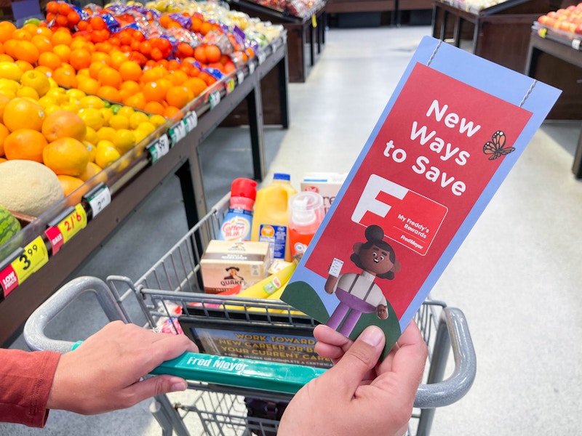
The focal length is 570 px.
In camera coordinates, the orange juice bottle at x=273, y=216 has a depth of 134 cm.
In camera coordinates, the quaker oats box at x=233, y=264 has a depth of 116 cm.
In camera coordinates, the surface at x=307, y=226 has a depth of 121 cm.
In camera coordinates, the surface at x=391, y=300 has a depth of 73 cm.
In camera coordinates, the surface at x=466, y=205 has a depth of 69 cm.
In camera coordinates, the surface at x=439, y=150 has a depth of 70 cm.
